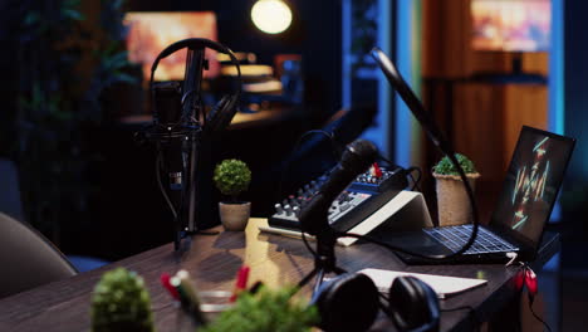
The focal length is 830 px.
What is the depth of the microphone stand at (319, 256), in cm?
155.8
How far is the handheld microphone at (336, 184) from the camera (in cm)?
149.9
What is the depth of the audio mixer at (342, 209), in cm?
200.4
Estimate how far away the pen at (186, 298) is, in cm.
110.4
